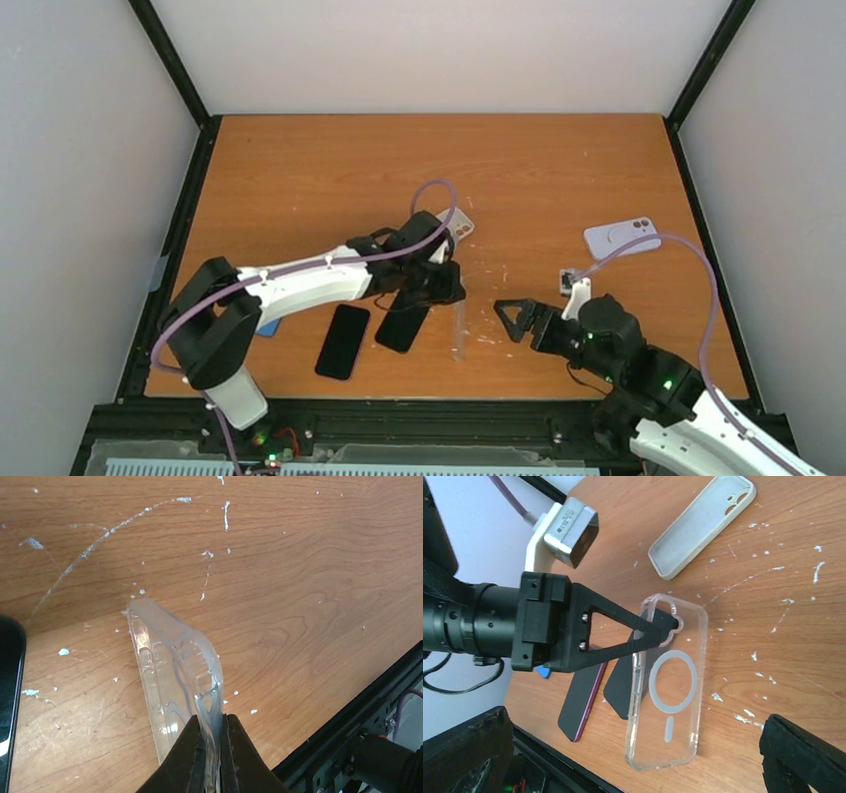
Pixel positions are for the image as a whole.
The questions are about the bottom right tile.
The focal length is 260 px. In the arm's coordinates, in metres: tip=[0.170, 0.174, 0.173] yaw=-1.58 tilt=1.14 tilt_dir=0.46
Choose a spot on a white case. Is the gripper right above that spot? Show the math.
White case: pixel (704, 522)
Where the gripper would land: (789, 742)
Gap right in the picture ~ -0.034 m
Gap up in the picture ~ 0.268 m
Picture right, in the arm's axes = (cos(yaw), sin(yaw)) = (cos(-1.58), sin(-1.58)) = (-0.009, -1.000)
Picture up, in the arm's axes = (-sin(yaw), cos(yaw)) = (1.000, -0.009)
Move = gap right * picture right + gap up * picture up = -0.034 * (-0.009, -1.000) + 0.268 * (1.000, -0.009) = (0.268, 0.032) m
New position = tip + move = (0.170, 0.174) + (0.268, 0.032) = (0.438, 0.206) m
Length of the move = sqrt(0.268**2 + 0.032**2) = 0.270 m
Lined up (within 0.02 m)? 0.270 >= 0.02, so no
